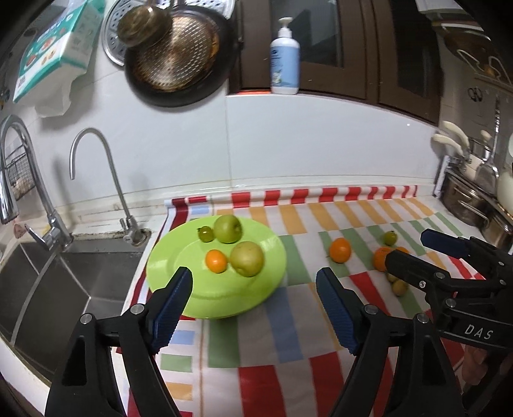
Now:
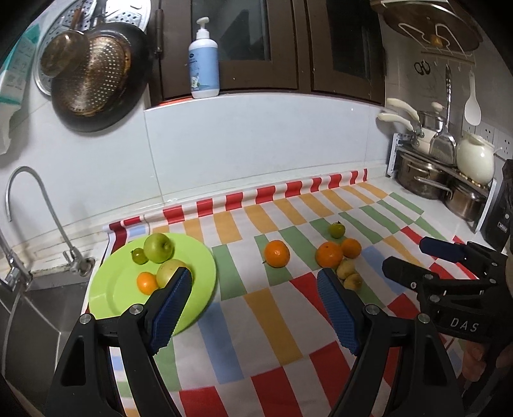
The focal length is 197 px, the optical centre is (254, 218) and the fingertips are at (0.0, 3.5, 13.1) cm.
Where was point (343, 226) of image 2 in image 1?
[395, 235]
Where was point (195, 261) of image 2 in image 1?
[265, 246]
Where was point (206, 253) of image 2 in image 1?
[276, 240]
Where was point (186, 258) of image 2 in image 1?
[256, 242]
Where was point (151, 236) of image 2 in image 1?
[223, 217]
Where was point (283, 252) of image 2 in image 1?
[347, 250]
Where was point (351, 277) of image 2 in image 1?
[400, 282]
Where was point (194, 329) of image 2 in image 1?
[260, 310]
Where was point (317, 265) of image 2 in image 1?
[373, 267]
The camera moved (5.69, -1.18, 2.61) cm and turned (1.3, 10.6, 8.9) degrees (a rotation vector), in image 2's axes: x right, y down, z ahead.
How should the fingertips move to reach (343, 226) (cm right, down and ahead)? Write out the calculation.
Same point in image 1: (395, 235)
Lens distortion: too large to triangulate
Estimated depth ~ 33.2 cm
Right of the camera ~ 16.2 cm
Down from the camera ~ 1.6 cm
Offset = (right, down, depth) - fingertips = (16.2, 1.6, 33.2) - (0.0, 3.5, 13.1) = (16.2, -1.9, 20.1) cm
Is that point where the fingertips would close? no
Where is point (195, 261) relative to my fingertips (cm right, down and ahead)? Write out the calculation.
Same point in image 1: (265, 246)
Lens distortion: too large to triangulate
Estimated depth ~ 29.4 cm
Right of the camera ~ -9.2 cm
Down from the camera ~ 6.8 cm
Offset = (right, down, depth) - fingertips = (-9.2, 6.8, 29.4) - (0.0, 3.5, 13.1) = (-9.2, 3.3, 16.3) cm
Is that point where the fingertips would close? no
